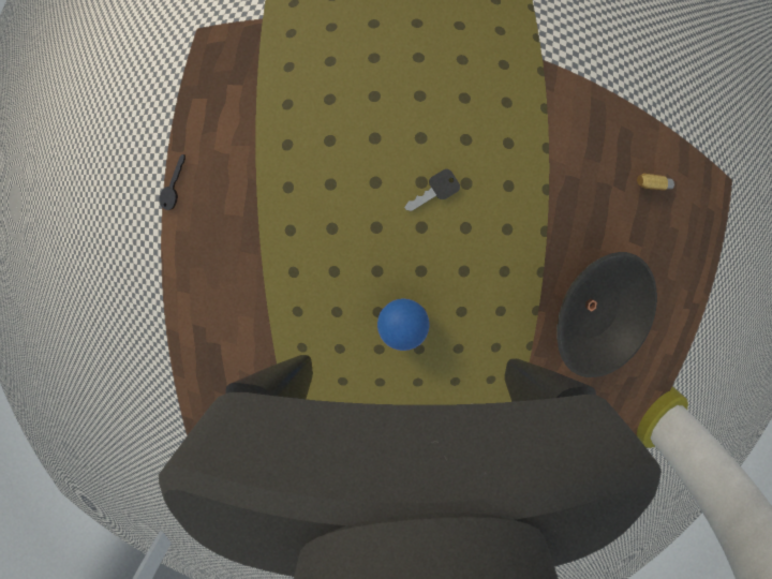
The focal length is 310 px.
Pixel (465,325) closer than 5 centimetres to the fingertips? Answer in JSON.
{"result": false}

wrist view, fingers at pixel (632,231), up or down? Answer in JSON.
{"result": "up"}

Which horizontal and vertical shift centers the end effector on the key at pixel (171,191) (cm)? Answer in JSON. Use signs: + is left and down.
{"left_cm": 21.4, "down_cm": -10.7}

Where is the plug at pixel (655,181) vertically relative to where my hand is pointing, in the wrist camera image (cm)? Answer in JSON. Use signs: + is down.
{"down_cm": -12.5}

